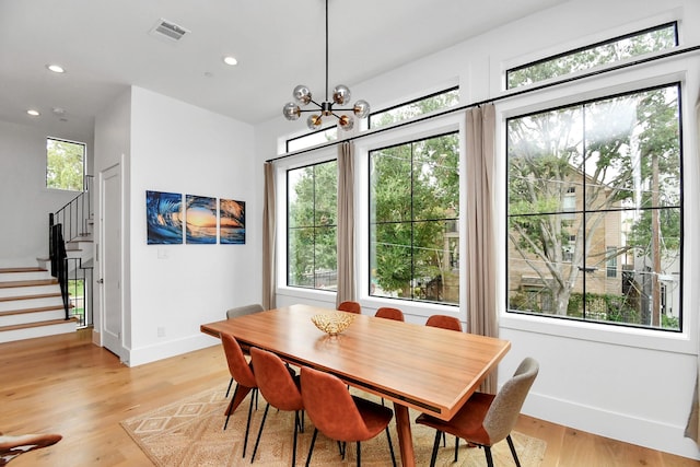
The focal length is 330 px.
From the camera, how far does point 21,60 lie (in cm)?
341

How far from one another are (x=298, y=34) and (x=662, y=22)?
9.34ft

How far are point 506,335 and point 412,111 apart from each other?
2527 millimetres

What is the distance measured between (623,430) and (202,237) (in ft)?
16.1

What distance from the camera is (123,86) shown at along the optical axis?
402 centimetres

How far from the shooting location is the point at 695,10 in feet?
7.29

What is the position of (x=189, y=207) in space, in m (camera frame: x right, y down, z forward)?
(-2.23, -0.37, 4.56)

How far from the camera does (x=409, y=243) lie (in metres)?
3.79

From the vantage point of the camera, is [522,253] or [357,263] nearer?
[522,253]

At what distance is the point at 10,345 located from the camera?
4.66m

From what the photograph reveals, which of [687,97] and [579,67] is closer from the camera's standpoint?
[687,97]

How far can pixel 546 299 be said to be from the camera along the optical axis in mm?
2895

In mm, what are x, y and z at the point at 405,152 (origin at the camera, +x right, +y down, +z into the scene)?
(649, -950, 3840)

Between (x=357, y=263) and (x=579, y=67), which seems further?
(x=357, y=263)

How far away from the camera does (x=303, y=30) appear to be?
2.98m

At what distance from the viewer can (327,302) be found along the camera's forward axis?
14.3 ft

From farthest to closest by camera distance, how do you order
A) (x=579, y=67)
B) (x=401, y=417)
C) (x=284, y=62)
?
(x=284, y=62) → (x=579, y=67) → (x=401, y=417)

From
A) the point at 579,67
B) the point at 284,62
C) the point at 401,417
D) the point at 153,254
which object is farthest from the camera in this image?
the point at 153,254

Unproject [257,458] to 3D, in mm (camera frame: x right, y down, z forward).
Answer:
(-626, 1527, 2217)

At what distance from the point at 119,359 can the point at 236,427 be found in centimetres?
255

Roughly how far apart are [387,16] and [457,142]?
4.44 feet

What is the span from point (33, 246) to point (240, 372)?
6562 millimetres

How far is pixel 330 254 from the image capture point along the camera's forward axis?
4570 millimetres
